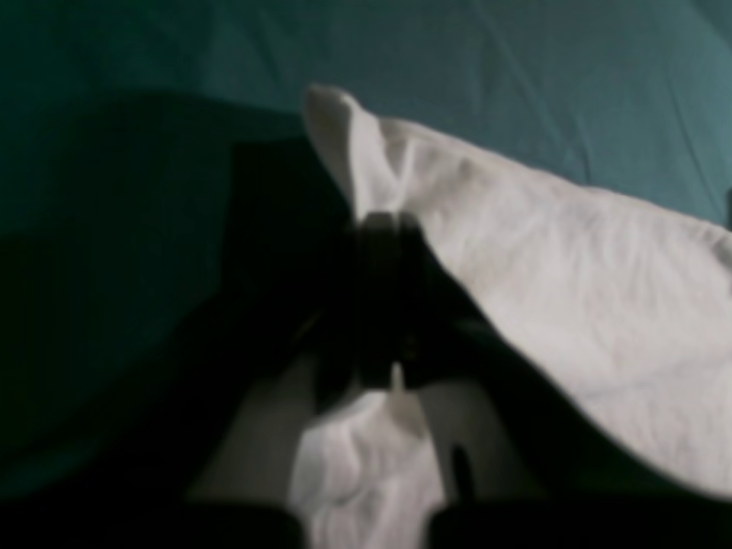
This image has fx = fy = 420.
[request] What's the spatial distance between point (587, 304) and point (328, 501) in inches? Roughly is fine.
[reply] about 6 in
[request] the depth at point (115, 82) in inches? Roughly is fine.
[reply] about 4 in
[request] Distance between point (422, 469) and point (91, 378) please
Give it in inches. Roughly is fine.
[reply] about 4 in
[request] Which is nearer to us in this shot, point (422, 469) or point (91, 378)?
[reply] point (91, 378)
